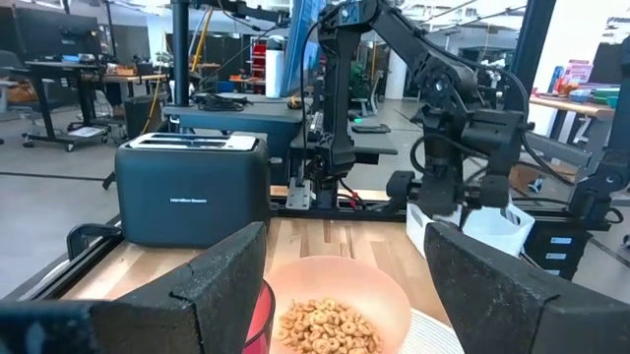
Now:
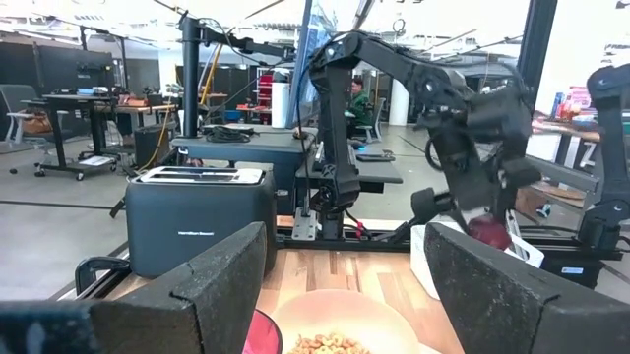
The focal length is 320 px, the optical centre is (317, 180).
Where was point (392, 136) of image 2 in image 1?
[388, 110]
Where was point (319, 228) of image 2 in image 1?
[313, 197]
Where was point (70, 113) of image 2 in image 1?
[56, 82]
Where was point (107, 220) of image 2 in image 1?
[100, 192]
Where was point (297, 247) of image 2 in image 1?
[291, 216]
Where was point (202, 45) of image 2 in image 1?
[191, 7]
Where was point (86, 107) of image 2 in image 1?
[72, 76]
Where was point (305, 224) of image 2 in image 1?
[300, 194]
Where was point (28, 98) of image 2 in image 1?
[10, 65]
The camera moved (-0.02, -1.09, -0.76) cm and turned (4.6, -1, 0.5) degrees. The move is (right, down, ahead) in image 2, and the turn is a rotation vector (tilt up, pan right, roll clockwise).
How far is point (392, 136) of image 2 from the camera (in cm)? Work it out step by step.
Same point in image 1: (388, 110)
Lens distortion: small
Without the rotation = (388, 110) rotated by (-4.6, 1, -0.5) degrees = (392, 136)
Parallax in x = 392 - 392 = 0 px, too small to triangulate
Depth by eye ≈ 465.1 cm
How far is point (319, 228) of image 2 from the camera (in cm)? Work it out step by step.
Same point in image 1: (313, 197)
Lens distortion: small
Without the rotation = (313, 197) rotated by (-4.6, 1, -0.5) degrees = (319, 223)
Parallax in y = 223 - 228 = -5 px, too small to triangulate
Depth by eye ≈ 72.9 cm
